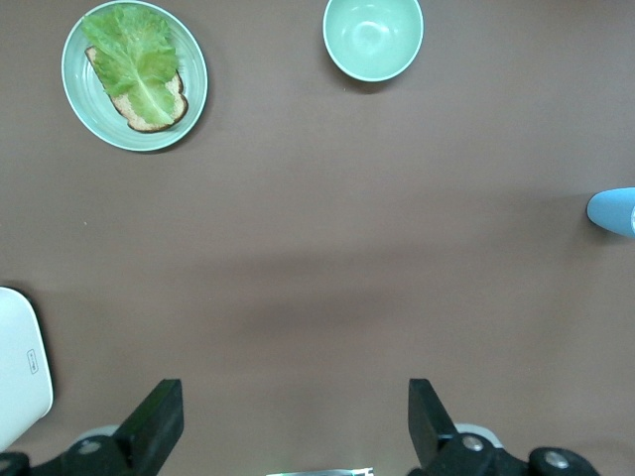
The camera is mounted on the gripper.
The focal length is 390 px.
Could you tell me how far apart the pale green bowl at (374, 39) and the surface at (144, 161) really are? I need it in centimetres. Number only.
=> 38.5
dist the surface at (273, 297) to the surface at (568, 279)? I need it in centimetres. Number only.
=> 49.7
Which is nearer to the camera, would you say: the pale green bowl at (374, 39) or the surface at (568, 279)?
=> pale green bowl at (374, 39)
